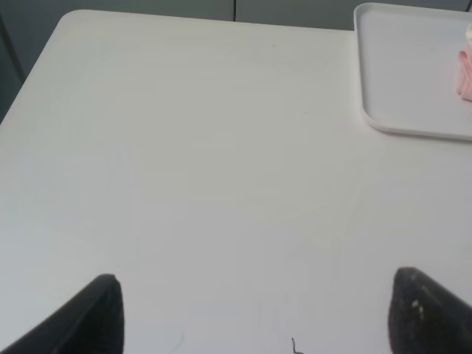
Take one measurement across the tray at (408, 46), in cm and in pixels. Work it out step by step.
Physical size: about 13.7 cm
Edges: (360, 71), (458, 71)
Size in pixels = 458 - 360 = 98 px
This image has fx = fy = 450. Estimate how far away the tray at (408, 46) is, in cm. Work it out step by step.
Distance from the camera = focal length * physical size / size in pixels = 450 * 13.7 / 98 = 62.9 cm
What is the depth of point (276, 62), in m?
0.608
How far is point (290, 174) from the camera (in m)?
0.484
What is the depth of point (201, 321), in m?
0.372
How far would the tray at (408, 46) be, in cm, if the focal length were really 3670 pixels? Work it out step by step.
Distance from the camera = focal length * physical size / size in pixels = 3670 * 13.7 / 98 = 513.1 cm
